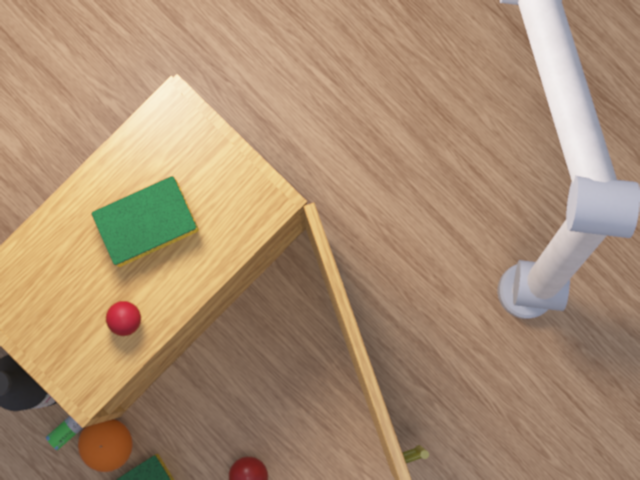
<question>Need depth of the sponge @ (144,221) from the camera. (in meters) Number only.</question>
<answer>1.69</answer>
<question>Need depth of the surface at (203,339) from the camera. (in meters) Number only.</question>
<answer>2.04</answer>
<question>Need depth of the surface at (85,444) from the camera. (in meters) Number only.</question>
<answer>1.96</answer>
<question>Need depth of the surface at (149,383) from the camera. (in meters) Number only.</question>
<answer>2.02</answer>
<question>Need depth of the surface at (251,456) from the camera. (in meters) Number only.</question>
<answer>2.00</answer>
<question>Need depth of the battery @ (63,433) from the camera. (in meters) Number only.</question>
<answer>2.00</answer>
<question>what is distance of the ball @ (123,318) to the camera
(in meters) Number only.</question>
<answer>1.67</answer>
